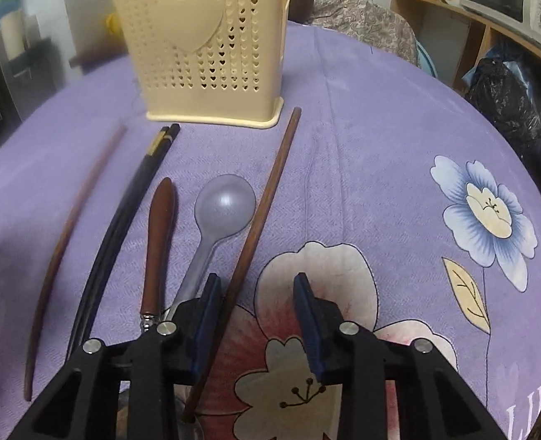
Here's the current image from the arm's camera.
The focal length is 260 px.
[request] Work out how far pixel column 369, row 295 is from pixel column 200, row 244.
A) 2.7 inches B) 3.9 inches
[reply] B
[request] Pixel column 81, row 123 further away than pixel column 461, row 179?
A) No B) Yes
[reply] B
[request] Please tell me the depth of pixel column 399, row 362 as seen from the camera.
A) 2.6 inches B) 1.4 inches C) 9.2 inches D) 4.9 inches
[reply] A
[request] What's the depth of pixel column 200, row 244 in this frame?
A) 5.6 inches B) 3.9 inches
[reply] A
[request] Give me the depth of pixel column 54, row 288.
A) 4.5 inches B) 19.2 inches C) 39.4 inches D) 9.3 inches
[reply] A
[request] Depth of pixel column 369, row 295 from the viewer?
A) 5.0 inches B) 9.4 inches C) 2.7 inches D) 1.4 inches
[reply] A
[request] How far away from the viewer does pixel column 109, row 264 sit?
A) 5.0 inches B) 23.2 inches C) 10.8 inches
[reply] A
